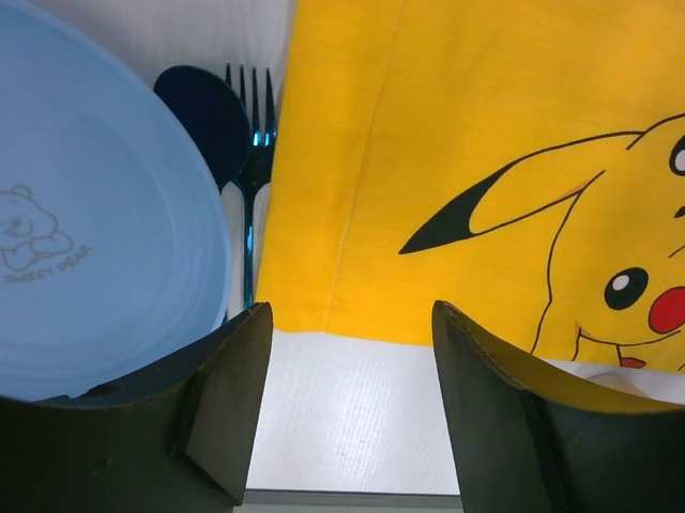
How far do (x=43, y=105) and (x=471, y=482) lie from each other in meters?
0.21

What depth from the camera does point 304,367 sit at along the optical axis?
25.2cm

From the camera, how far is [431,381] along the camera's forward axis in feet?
0.89

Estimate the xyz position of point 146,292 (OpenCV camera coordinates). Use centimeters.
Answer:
(-10.4, 1.8, 21.5)

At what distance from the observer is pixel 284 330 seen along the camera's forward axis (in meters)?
0.24

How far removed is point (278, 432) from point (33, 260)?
0.566 feet

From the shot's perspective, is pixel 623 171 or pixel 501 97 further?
pixel 623 171

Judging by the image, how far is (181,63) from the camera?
0.17 meters

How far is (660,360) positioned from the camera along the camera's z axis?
0.959ft

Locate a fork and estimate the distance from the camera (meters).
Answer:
(252, 160), 0.194 meters

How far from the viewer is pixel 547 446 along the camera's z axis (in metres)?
0.06

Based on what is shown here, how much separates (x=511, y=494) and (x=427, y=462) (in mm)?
258

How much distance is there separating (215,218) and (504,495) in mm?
148

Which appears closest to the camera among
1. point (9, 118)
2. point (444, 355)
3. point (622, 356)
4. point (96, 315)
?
point (444, 355)

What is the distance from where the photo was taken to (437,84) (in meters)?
0.19

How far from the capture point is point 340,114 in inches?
7.50

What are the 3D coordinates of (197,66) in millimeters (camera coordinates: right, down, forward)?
(-64, -81, 175)

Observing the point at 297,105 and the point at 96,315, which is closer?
the point at 297,105

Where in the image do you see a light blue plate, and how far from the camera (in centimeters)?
(97,214), 19.5 centimeters

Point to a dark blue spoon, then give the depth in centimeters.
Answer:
(204, 119), 18.0 centimeters
